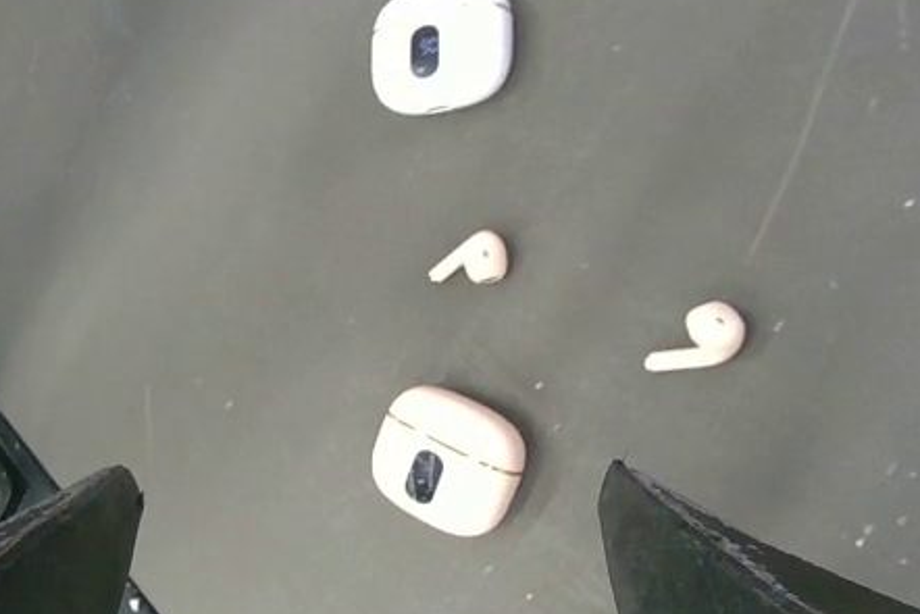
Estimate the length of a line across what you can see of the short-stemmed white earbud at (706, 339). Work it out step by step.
Actual size: about 2.4 cm
Edges: (679, 369), (734, 309)
Size in the image = sqrt((734 - 679)^2 + (369 - 309)^2) = 81 px
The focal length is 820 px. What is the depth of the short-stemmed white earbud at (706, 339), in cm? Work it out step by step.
Depth = focal length * actual size / size in the image = 820 * 2.4 / 81 = 24.3 cm
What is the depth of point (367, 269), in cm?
32.3
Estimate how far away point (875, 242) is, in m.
0.233
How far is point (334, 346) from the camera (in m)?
0.330
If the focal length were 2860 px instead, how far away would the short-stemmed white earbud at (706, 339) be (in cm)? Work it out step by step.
Depth = focal length * actual size / size in the image = 2860 * 2.4 / 81 = 84.7 cm
